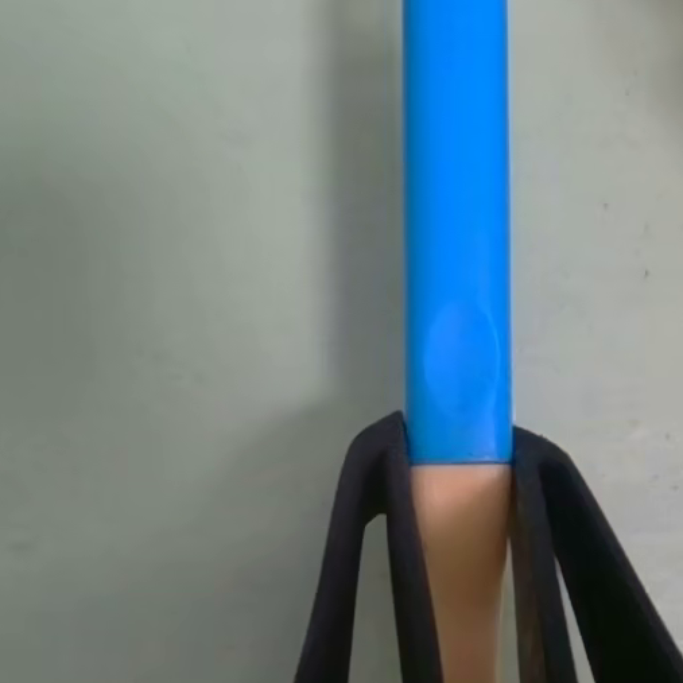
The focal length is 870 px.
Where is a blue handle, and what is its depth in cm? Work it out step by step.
Position in the image: (449, 186)
Edges: (406, 226), (508, 225)
Size in the image = √((508 − 406)² + (226 − 225)²) = 102 px
True size ≈ 1.3 cm
Depth = focal length × true size / size in the image = 870 × 1.3 / 102 = 11.1 cm
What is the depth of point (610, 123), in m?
0.148
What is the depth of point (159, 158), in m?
0.147
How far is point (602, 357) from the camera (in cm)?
14.5
